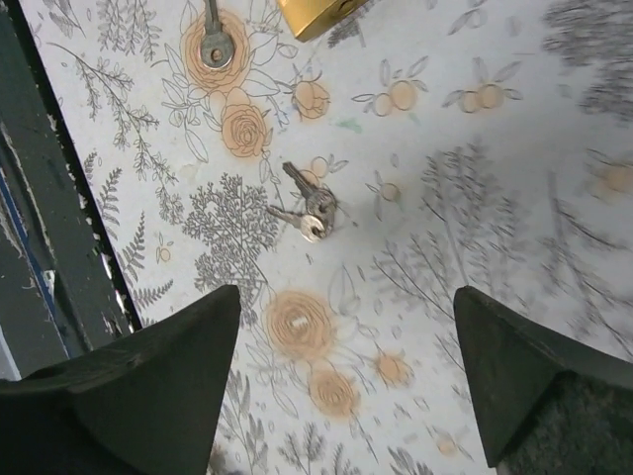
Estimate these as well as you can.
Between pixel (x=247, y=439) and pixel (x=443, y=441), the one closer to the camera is pixel (x=443, y=441).
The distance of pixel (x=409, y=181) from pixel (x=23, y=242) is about 10.3 inches.
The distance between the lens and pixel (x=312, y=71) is 7.9 inches.
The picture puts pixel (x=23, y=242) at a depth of 11.7 inches.
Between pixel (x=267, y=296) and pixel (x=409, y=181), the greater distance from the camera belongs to pixel (x=267, y=296).
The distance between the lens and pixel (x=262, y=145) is 8.6 inches.
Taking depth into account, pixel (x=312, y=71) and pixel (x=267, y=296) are 4.6 inches apart.
